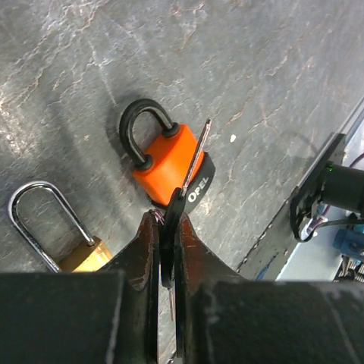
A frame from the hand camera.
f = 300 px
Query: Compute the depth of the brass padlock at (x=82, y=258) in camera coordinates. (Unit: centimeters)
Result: 14 centimeters
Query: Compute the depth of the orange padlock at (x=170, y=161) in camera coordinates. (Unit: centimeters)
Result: 16 centimeters
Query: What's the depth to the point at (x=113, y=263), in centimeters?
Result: 9 centimeters
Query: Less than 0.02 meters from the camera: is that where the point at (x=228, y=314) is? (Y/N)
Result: N
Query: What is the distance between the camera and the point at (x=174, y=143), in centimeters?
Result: 16 centimeters
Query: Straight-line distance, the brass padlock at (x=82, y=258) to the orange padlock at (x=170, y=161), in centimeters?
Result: 7 centimeters
